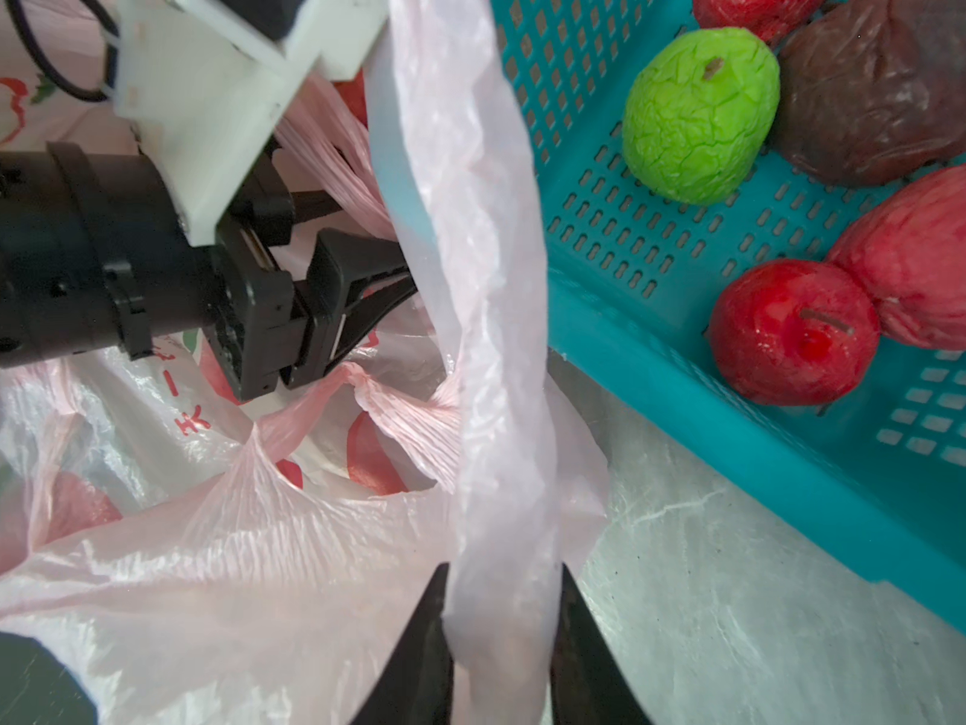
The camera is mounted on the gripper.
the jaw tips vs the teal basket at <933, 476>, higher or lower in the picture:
Lower
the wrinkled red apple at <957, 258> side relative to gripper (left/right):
Right
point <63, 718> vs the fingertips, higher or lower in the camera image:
Lower
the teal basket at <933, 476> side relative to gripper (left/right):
Right
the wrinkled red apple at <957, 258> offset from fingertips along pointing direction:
9 centimetres
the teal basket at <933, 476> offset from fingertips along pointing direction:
6 centimetres
